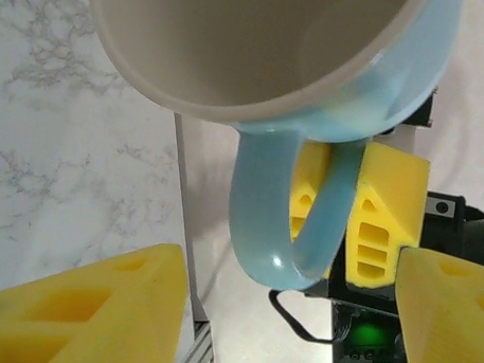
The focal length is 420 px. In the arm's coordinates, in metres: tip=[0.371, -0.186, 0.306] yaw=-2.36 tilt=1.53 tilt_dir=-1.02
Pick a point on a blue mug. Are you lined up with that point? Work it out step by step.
Blue mug: pixel (286, 13)
Spot straight below the gripper: (292, 267)
Error right in the image ~ -0.021 m
Error up in the image ~ 0.083 m
Image right, in the arm's axes = (cos(yaw), sin(yaw)) = (cos(-2.36), sin(-2.36)) = (-0.710, -0.704)
Image up, in the arm's axes = (-sin(yaw), cos(yaw)) = (0.704, -0.710)
Move = error right * image right + error up * image up = -0.021 * (-0.710, -0.704) + 0.083 * (0.704, -0.710) = (0.073, -0.044) m
Target = tip + move = (0.371, -0.186) + (0.073, -0.044) = (0.444, -0.230) m
Distance to move = sqrt(0.073**2 + (-0.044)**2) = 0.085 m
Lined up (within 0.02 m)? 0.085 >= 0.02, so no
